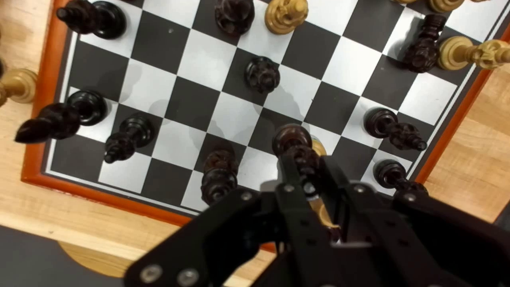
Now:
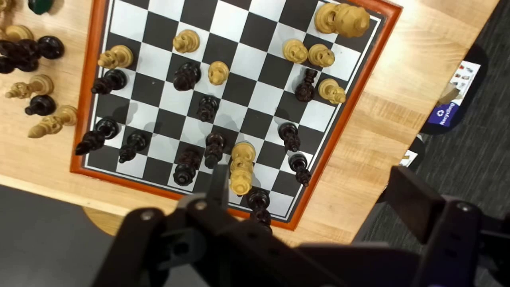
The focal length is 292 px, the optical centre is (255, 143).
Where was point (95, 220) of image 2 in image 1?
[67, 249]
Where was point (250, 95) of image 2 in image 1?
[328, 60]
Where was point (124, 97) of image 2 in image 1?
[120, 53]
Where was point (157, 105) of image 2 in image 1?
[173, 70]
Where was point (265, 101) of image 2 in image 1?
[349, 71]
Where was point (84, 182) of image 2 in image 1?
[45, 198]
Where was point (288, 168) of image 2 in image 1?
[371, 182]
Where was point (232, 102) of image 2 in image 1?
[297, 71]
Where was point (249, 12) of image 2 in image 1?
out of view
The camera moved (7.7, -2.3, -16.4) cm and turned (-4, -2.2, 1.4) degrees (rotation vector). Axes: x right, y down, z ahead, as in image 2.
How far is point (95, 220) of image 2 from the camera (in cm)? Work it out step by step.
In image 1: (67, 249)
Lens distortion: small
Corrected for the turn = (67, 249) rotated by (4, 2.2, -1.4) degrees = (89, 229)
Disparity in y = 229 − 220 = 9 px, too small to triangulate
Depth ≈ 88.5 cm
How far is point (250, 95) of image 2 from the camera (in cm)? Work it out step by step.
In image 1: (328, 60)
Lens distortion: small
Corrected for the turn = (328, 60) rotated by (4, 2.2, -1.4) degrees = (339, 35)
Disparity in x = 339 − 250 = 89 px
Pixels from centre = 339 − 255 = 84 px
Depth = (focal length × move right − pixels from centre × move ahead) / disparity = (292 × 7.7 − 84 × (-16.4)) / 89 = (2248.4 − (-1377.6)) / 89 = 3626 / 89 = 40.7 cm
